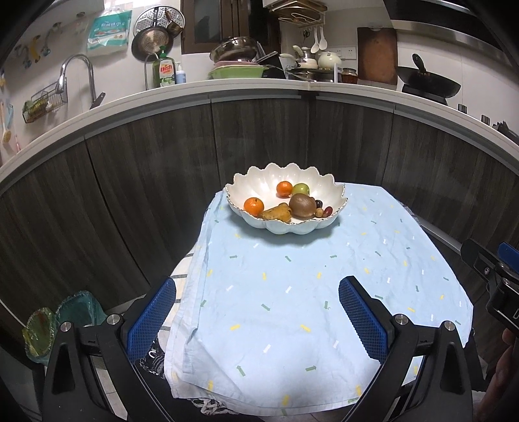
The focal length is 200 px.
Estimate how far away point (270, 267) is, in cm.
35.0
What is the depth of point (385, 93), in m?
0.432
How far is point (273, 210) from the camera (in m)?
0.421
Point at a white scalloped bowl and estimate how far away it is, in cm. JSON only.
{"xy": [258, 183], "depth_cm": 54.7}
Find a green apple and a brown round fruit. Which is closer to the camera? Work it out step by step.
Green apple: pixel (300, 188), depth: about 48.8 cm
Brown round fruit: pixel (303, 207), depth: about 42.9 cm
Comparison: 42.9 < 48.8
Closer to the camera: brown round fruit
